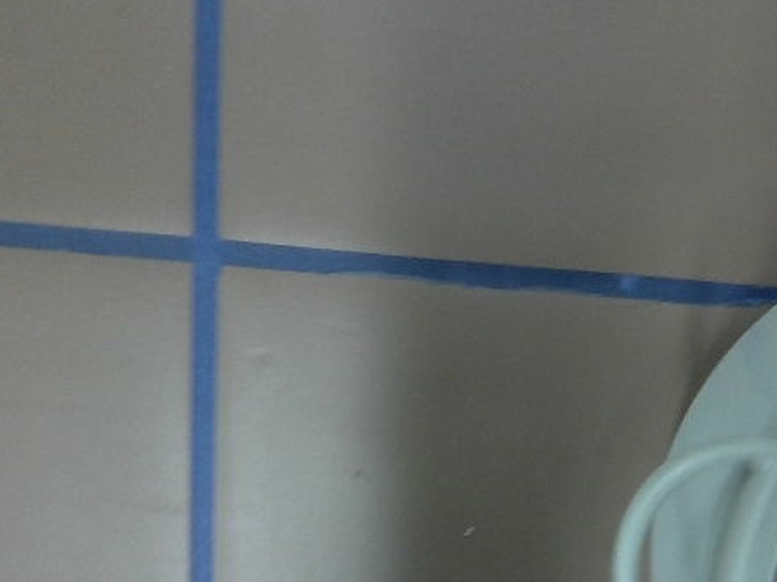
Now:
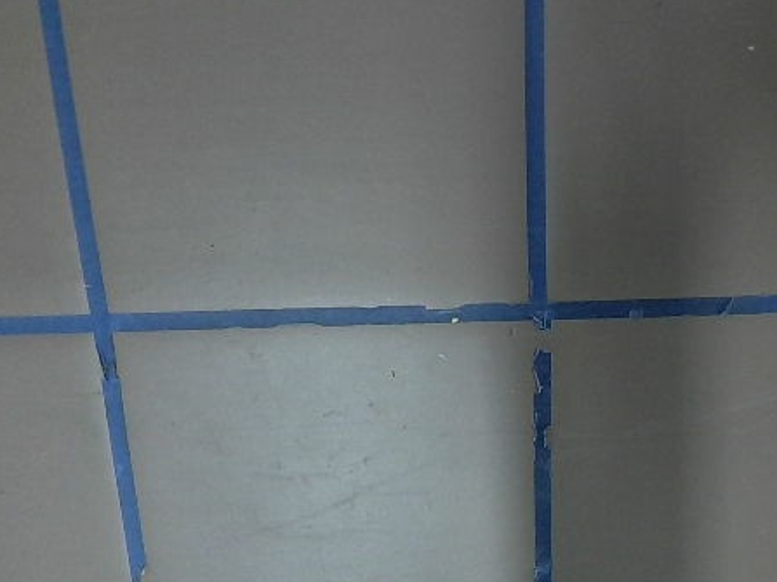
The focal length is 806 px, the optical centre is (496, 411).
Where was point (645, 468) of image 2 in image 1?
out of view
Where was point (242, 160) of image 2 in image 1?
out of view
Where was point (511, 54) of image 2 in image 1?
[173, 513]
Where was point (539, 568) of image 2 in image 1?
out of view
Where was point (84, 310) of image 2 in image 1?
out of view
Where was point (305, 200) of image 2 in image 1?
out of view
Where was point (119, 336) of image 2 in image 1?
out of view
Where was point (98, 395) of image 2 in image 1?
out of view
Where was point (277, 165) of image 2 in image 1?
out of view
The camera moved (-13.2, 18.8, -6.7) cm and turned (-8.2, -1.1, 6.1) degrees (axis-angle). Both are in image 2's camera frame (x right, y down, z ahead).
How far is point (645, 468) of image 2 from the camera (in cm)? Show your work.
Match in image 1: out of view, so can't triangulate
Depth ≈ 46.9 cm
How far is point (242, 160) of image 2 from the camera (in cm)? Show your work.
Match in image 1: out of view, so can't triangulate
Depth ≈ 41.8 cm
